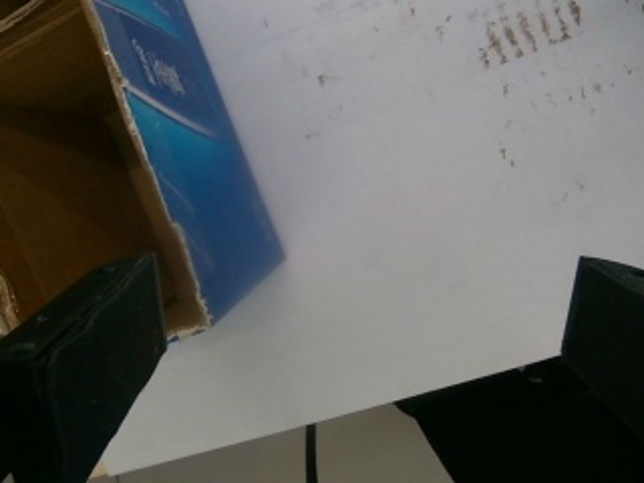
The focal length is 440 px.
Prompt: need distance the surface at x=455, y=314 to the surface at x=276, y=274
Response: 14.4 centimetres

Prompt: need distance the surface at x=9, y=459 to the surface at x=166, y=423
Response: 35.8 centimetres

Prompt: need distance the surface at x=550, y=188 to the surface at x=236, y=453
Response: 107.5 centimetres

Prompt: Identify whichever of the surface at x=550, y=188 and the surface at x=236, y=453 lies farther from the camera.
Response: The surface at x=236, y=453

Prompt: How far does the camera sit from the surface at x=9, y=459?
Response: 5.9 centimetres

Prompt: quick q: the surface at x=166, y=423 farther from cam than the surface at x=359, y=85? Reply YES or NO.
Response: YES

